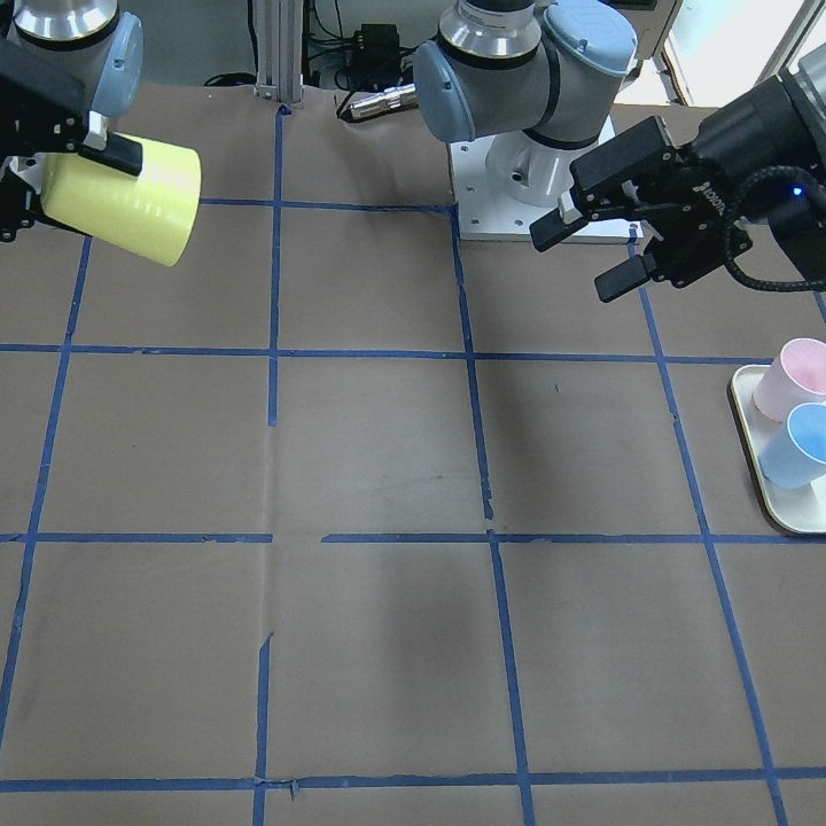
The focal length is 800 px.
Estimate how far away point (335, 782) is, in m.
0.74
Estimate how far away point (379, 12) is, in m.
2.38
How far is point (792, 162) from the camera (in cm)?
45.7
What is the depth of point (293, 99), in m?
1.19
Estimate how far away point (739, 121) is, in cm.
46.9
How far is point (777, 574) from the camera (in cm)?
86.1
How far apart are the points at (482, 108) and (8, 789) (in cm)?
85.7
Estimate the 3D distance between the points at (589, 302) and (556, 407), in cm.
17.5
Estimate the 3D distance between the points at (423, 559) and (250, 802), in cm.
28.9
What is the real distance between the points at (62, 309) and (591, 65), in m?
0.69
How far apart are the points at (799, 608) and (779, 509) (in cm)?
11.2
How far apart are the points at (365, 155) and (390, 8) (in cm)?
151.5
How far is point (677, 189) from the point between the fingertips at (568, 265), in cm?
9.3
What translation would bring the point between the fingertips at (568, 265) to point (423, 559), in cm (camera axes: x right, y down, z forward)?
-7.2, 25.8, 27.6
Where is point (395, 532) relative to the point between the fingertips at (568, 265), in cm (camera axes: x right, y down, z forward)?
-10.2, 23.2, 29.0
